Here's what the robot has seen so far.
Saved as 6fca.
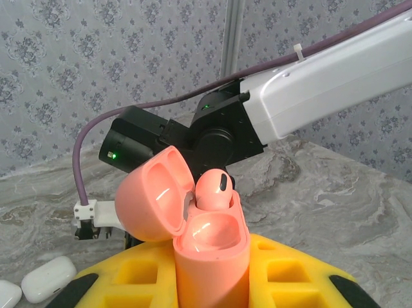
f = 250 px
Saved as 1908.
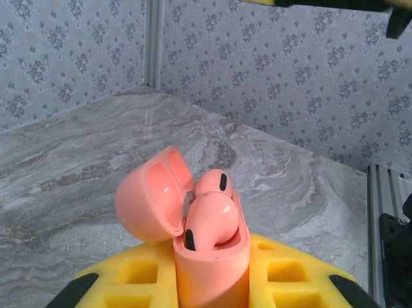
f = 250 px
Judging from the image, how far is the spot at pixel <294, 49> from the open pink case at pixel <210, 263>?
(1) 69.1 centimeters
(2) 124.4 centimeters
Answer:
1
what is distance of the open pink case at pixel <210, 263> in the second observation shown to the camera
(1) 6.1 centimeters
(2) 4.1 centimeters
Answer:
1
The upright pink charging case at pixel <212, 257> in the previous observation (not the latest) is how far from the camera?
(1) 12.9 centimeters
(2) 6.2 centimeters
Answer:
2
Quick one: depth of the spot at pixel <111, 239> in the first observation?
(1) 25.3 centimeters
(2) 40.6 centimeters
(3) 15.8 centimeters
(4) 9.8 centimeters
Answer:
2
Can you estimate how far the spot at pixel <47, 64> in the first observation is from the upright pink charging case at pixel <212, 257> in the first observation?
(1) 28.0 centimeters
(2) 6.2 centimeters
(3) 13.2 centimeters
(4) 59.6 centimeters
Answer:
4
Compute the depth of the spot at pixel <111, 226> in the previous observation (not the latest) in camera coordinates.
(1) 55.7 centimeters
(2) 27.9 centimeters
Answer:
2
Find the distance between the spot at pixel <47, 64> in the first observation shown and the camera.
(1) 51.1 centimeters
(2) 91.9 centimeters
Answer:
1
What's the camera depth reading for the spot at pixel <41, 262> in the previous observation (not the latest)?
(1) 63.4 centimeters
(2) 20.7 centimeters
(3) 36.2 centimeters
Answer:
3
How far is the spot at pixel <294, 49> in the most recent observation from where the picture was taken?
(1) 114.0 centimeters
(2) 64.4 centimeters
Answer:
2
